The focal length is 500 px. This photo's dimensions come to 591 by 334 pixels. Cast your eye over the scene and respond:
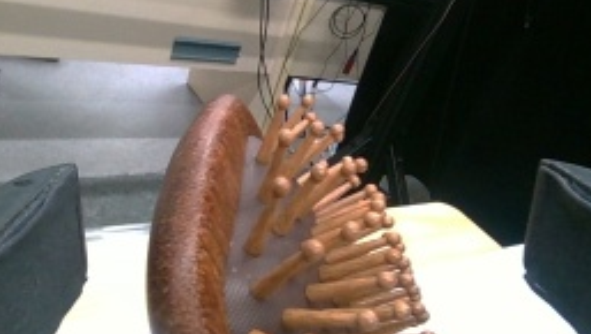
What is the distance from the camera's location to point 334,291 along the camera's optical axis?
0.073 meters

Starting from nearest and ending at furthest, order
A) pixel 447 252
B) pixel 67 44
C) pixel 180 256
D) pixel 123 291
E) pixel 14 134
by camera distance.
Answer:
pixel 180 256, pixel 123 291, pixel 447 252, pixel 67 44, pixel 14 134

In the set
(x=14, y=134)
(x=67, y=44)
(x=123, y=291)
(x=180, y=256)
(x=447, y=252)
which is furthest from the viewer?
(x=14, y=134)

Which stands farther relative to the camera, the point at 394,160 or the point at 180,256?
the point at 394,160

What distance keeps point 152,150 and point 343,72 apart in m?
0.694

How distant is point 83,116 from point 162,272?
1685 millimetres

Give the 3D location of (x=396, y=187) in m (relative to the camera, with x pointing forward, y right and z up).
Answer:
(1.497, 0.292, -0.060)

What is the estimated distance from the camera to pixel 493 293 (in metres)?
0.455

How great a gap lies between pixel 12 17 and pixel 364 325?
1.286m

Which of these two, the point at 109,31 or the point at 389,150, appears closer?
the point at 109,31

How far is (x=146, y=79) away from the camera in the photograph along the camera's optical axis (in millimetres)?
1972

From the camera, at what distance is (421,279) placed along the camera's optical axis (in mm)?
436

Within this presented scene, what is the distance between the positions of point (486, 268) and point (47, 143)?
1308 mm

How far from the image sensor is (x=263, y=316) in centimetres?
7.8

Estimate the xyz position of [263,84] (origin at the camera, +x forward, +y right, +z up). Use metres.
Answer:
(1.588, -0.106, 0.265)

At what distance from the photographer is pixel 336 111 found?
6.654ft

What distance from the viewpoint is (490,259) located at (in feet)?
1.639

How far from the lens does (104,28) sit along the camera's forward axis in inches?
48.46

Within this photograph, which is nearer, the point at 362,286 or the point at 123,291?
the point at 362,286

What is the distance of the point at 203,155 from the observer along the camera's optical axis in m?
0.090

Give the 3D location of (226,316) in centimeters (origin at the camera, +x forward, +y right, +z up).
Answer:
(7.4, -1.0, -2.2)

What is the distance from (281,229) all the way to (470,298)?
392 millimetres

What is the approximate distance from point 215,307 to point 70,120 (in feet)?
5.438
